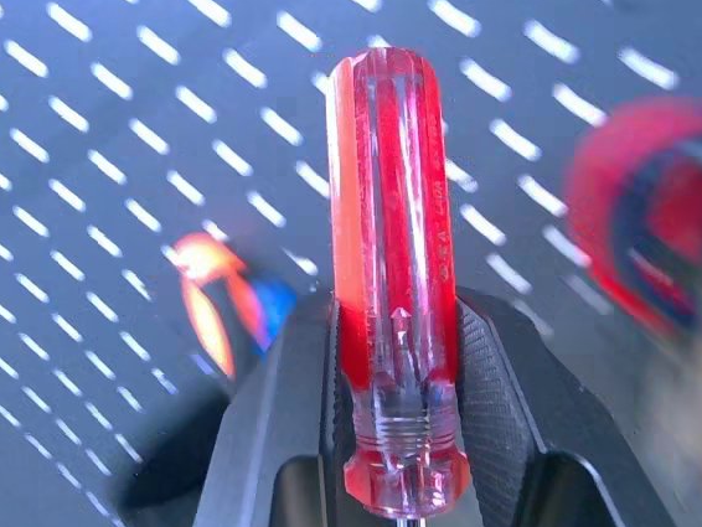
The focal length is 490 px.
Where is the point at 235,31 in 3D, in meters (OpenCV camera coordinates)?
(-0.038, -0.076, 0.158)

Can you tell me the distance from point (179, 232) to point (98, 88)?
58 mm

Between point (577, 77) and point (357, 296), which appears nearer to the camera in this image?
point (357, 296)

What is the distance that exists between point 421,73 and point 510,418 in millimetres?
63

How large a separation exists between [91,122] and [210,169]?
47mm

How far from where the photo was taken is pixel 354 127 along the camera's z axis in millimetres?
91

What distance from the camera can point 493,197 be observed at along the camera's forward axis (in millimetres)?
165

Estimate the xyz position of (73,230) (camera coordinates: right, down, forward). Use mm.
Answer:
(-110, -13, 195)

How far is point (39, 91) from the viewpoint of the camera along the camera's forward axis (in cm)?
17.5

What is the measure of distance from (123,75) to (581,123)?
0.505 ft

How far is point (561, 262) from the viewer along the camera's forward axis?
169 mm

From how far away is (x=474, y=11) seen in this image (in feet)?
0.475

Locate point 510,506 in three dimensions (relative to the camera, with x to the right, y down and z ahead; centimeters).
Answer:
(2.1, 3.2, 6.3)

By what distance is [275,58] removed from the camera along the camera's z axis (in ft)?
0.523

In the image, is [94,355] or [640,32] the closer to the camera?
[640,32]

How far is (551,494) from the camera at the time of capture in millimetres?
60

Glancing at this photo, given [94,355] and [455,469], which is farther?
[94,355]

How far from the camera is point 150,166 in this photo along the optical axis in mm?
181

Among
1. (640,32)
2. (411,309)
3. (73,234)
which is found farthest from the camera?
(73,234)

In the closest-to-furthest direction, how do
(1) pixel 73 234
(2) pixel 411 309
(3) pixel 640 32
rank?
(2) pixel 411 309
(3) pixel 640 32
(1) pixel 73 234

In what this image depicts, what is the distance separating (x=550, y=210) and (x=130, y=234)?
6.15 inches

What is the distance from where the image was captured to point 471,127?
0.158 metres
